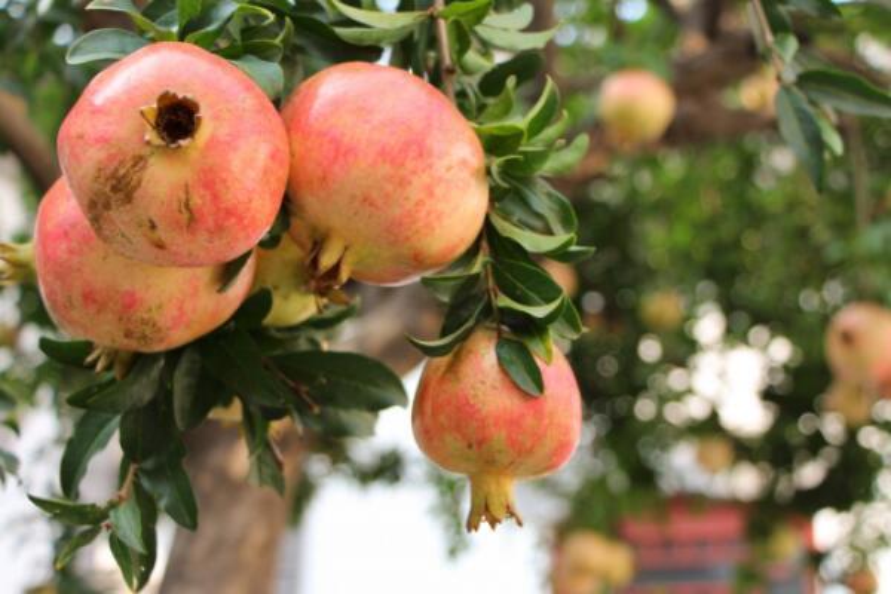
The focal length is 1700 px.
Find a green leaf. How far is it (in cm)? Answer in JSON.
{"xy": [342, 383], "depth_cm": 72.6}
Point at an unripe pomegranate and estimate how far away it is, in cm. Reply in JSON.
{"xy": [174, 156], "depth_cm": 55.9}
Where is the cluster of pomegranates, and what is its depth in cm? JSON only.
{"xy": [346, 217], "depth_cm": 60.4}
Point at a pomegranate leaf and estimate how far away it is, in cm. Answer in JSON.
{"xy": [85, 447], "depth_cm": 71.8}
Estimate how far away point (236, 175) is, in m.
0.567
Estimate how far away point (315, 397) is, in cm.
72.6
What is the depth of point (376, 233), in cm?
61.0
